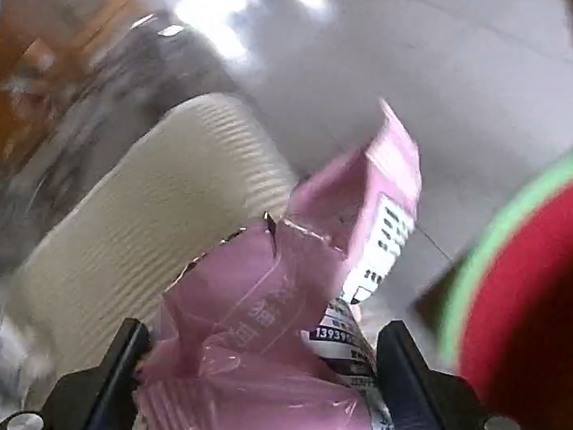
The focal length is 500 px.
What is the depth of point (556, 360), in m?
0.327
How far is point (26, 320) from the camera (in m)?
0.437
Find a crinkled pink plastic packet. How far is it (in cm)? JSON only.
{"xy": [267, 420], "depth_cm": 9.8}
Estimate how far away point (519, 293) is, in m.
0.316
